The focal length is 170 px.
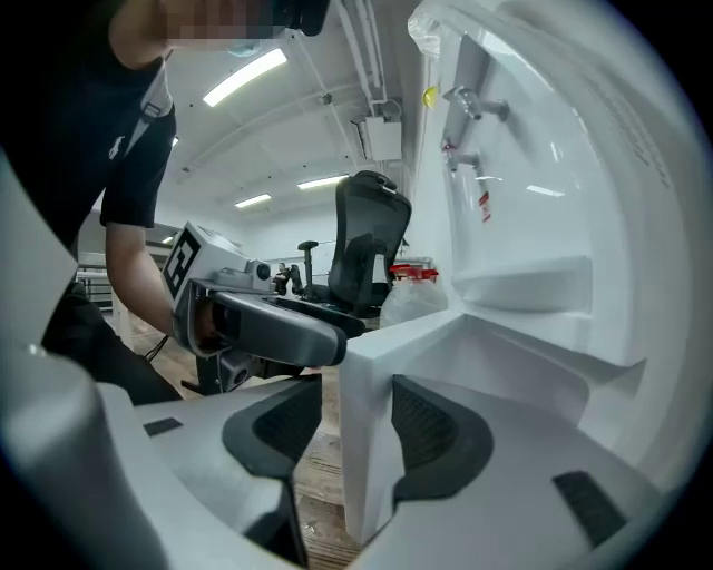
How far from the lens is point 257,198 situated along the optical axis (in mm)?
3679

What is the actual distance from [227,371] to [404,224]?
106.3 cm

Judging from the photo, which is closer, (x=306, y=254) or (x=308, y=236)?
(x=306, y=254)

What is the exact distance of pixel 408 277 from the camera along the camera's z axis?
61.9 centimetres

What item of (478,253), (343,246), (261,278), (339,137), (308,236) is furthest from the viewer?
(308,236)

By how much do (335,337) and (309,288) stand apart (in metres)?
0.953

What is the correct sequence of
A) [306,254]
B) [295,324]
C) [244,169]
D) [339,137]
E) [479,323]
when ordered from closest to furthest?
[295,324]
[479,323]
[306,254]
[339,137]
[244,169]

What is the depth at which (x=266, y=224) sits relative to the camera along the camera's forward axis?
4.996 metres

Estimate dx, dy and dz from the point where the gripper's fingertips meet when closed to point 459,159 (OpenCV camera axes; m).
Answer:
(0.174, -0.263, 0.104)

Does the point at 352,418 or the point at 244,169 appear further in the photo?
the point at 244,169

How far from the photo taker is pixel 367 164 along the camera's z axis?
3.078 m

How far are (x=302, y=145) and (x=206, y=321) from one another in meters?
4.035

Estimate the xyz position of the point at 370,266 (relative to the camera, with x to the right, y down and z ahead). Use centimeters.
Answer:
(7.1, -11.2, 86.2)

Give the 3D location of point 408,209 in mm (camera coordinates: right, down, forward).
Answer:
(313, -477, 947)

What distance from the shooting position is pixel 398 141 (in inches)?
84.28

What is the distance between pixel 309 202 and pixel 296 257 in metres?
1.768

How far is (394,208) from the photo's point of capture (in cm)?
90.4

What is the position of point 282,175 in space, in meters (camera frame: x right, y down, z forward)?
(-1.858, -2.837, 3.570)

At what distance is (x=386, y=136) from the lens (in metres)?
2.051

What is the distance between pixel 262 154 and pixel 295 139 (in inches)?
33.64

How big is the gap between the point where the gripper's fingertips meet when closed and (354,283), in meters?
0.767

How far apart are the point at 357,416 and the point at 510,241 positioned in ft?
0.776

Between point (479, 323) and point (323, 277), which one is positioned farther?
point (323, 277)

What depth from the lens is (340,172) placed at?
359.2 centimetres

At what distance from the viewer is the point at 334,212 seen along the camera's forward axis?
174.82 inches

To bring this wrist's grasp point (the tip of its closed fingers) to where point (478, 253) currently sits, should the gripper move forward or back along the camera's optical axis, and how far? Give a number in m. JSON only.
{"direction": "forward", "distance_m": 0.130}

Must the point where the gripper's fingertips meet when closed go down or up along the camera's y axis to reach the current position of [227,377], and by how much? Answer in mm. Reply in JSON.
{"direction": "down", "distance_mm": 20}
